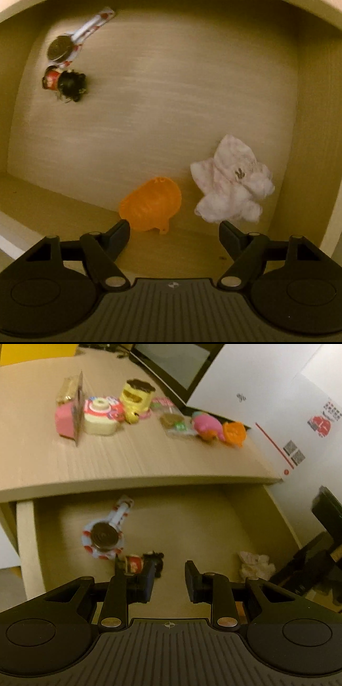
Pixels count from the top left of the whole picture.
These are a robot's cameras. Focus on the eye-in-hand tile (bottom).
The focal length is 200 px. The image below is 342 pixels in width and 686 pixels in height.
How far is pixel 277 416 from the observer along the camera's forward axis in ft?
1.191

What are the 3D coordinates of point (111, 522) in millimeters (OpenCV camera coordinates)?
(-90, 10, 287)

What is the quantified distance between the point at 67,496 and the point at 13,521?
119 mm

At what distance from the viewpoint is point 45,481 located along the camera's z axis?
14.4cm

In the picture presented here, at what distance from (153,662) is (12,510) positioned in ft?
0.627

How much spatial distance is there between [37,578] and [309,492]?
461 mm

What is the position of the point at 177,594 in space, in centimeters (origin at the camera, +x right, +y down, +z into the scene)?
(1.0, 11.9, 28.0)

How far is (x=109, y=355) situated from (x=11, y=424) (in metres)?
0.461

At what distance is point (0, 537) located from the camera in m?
0.166

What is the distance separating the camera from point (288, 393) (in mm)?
323

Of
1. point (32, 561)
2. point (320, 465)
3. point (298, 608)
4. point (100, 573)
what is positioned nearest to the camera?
point (298, 608)

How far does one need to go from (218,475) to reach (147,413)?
13.8 centimetres

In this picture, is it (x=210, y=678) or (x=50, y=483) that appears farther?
(x=50, y=483)

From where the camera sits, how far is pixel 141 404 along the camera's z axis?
240 millimetres

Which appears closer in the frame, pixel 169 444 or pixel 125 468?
pixel 125 468

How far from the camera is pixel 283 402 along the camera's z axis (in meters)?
0.340

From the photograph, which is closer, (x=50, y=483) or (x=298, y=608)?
(x=298, y=608)

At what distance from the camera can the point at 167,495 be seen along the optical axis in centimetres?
37.0

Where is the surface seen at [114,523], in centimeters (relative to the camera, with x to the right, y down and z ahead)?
(-8.5, 1.2, 28.8)

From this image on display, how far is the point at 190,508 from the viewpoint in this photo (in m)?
0.383

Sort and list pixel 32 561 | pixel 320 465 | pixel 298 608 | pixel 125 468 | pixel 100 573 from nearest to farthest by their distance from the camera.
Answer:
pixel 298 608, pixel 32 561, pixel 125 468, pixel 100 573, pixel 320 465

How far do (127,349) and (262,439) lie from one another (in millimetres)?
520

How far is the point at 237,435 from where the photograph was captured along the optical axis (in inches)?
13.01
